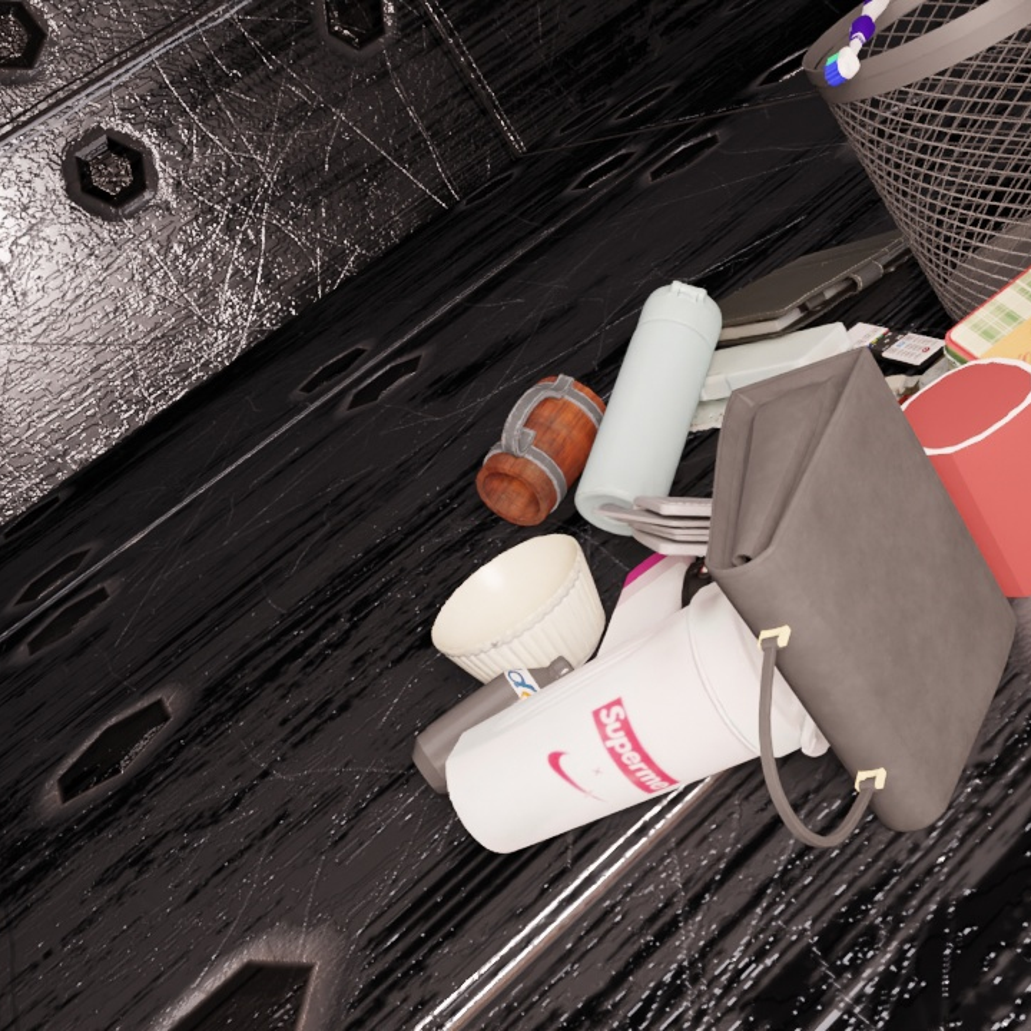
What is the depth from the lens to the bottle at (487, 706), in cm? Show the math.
Edges: (429, 786), (561, 657)
Actual size across the view ≈ 11.5 cm
Apparent size = √((561 − 429)² + (786 − 657)²) = 185 px
Focal length ≈ 1310 px
Distance = focal length × actual size ÷ apparent size = 1310 × 11.5 ÷ 185 = 81.4 cm
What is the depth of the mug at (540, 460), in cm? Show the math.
Edges: (579, 382), (503, 519)
Actual size across the view ≈ 13.2 cm
Apparent size = √((579 − 503)² + (519 − 382)²) = 157 px
Distance = focal length × actual size ÷ apparent size = 1310 × 13.2 ÷ 157 = 110.1 cm
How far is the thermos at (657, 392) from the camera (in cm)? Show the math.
Edges: (696, 286), (607, 531)
Actual size across the view ≈ 20.0 cm
Apparent size = √((696 − 607)² + (531 − 286)²) = 261 px
Distance = focal length × actual size ÷ apparent size = 1310 × 20.0 ÷ 261 = 100.4 cm
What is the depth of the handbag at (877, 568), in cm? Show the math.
Edges: (802, 366), (928, 826)
Actual size across the view ≈ 20.8 cm
Apparent size = √((928 − 802)² + (826 − 366)²) = 477 px
Distance = focal length × actual size ÷ apparent size = 1310 × 20.8 ÷ 477 = 57.1 cm
